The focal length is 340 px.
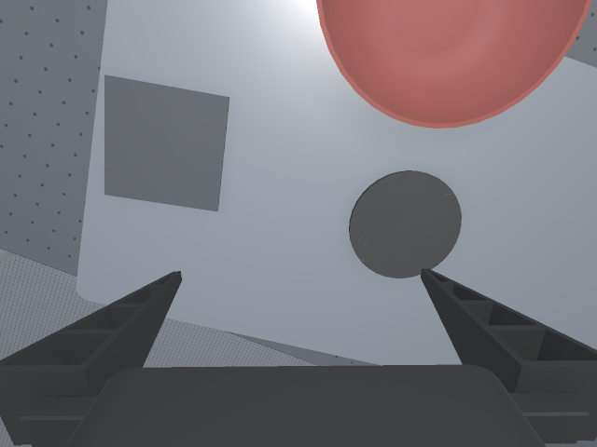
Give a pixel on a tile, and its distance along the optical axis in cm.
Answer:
[163,143], 24.5 cm

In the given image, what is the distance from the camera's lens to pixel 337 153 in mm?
255

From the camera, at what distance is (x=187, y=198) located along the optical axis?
0.847 ft

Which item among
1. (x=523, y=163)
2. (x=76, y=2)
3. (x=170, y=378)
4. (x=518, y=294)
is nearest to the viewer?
(x=170, y=378)

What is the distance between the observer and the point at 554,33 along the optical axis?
208 millimetres

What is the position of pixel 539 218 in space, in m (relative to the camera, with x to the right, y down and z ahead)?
(0.199, -0.004, 0.277)

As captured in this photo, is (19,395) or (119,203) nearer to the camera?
(19,395)

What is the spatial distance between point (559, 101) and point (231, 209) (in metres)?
0.259

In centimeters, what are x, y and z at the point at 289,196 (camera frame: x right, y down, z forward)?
(-0.7, -2.1, 26.3)

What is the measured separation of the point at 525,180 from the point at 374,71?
15.2 cm

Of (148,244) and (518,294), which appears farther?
(518,294)

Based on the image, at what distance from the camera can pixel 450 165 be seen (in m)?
0.261

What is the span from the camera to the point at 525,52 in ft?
0.717

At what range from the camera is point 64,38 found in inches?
8.86

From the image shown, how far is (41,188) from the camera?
254 mm

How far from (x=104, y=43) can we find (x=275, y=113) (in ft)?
0.402

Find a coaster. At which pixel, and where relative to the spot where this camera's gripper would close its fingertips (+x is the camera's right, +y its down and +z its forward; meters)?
(405,223), offset (0.085, -0.020, 0.133)

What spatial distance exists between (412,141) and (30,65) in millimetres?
275

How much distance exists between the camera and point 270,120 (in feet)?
0.806
